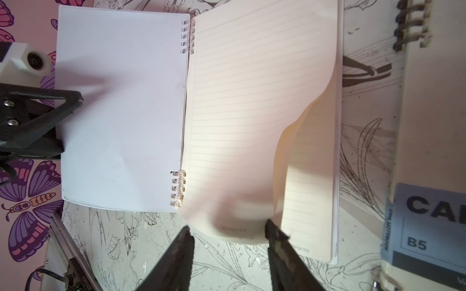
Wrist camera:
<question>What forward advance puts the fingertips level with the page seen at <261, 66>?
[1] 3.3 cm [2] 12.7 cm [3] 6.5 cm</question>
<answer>2</answer>
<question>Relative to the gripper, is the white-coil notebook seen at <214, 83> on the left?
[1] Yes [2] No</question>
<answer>1</answer>
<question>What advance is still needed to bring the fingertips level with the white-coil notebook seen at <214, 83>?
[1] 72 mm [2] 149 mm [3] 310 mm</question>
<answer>2</answer>
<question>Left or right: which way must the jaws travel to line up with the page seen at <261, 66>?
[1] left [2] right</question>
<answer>2</answer>
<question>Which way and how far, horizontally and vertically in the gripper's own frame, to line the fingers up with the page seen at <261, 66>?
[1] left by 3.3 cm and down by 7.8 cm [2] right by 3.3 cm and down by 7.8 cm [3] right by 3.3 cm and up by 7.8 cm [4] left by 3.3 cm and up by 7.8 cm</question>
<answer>3</answer>
